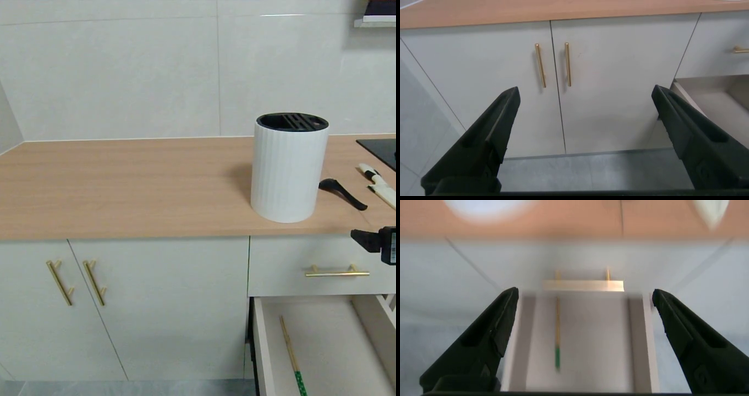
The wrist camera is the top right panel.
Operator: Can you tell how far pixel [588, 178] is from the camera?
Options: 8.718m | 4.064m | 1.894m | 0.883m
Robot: 0.883m
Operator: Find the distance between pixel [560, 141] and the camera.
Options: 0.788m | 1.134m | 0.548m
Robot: 0.788m
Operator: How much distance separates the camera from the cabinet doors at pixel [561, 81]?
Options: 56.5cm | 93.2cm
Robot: 56.5cm
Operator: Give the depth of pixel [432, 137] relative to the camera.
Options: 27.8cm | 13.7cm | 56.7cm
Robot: 56.7cm
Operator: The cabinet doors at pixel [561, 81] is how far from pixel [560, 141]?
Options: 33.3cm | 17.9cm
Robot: 33.3cm
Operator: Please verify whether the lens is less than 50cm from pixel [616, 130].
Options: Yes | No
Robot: No
